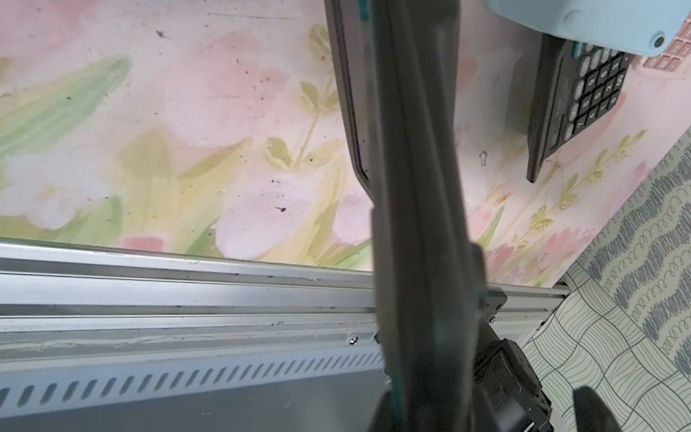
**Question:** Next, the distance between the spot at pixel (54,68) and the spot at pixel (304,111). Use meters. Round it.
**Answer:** Around 0.12 m

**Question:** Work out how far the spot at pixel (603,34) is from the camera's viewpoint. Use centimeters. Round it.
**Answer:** Around 25 cm

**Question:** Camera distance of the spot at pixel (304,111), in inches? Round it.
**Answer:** Around 11 in

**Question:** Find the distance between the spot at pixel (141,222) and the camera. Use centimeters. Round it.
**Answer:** Around 28 cm

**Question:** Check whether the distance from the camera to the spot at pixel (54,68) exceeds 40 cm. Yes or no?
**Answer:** No

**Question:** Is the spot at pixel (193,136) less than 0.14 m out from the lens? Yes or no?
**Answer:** No

